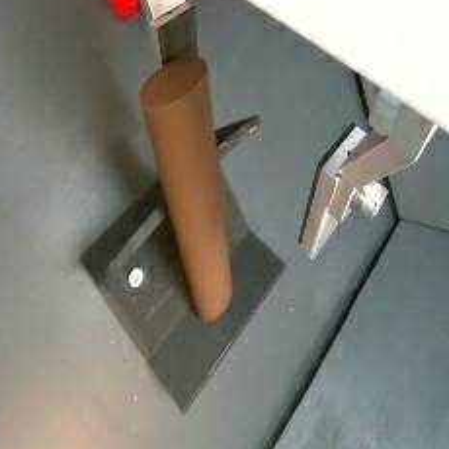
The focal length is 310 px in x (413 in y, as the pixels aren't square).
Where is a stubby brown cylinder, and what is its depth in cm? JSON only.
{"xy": [176, 100], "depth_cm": 12.4}
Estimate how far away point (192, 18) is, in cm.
14.2
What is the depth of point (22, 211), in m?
0.19
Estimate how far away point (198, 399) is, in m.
0.26
